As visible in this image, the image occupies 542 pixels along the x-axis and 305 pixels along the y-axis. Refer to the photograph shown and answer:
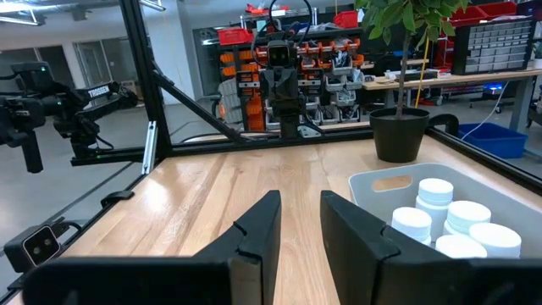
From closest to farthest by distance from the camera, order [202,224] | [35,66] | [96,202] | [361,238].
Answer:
[361,238], [202,224], [35,66], [96,202]

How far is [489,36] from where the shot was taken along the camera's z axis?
2120 mm

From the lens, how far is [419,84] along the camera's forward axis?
219.1 cm

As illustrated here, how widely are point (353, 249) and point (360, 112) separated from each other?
248.3 cm

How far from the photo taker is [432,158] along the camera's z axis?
1.905 feet

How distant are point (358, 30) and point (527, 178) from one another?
202.7 cm

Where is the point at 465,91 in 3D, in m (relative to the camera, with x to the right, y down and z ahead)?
(2.651, -0.843, 3.715)

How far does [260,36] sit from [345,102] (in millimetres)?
1021

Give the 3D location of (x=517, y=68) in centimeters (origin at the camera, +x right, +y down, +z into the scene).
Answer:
(198.8, -68.9, 219.2)

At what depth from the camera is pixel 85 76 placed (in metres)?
4.687

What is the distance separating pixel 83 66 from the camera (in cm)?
464.1

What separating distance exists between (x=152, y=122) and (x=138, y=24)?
241mm

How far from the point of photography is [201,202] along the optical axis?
1.656 feet

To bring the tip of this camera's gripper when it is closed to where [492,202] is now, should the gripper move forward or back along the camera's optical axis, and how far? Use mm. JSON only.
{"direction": "forward", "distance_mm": 193}

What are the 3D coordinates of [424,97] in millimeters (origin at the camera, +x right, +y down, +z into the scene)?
(2087, -759, 3711)

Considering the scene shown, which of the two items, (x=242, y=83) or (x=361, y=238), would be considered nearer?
(x=361, y=238)

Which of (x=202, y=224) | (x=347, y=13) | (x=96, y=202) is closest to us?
(x=202, y=224)

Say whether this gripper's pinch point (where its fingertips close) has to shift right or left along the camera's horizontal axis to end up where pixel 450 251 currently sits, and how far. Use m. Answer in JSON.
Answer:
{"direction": "right", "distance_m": 0.140}

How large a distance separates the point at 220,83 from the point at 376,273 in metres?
2.950

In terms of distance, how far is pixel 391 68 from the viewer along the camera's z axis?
3.068 meters

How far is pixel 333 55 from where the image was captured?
2.173 meters

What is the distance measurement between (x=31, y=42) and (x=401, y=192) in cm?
608.2

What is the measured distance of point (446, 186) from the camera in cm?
29.0

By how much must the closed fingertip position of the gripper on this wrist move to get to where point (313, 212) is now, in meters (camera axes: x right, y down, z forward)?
(0.057, 0.075, 0.329)

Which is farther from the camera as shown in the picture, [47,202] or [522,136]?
[47,202]

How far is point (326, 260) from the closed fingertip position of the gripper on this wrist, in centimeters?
25.7

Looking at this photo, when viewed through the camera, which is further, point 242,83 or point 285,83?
point 242,83
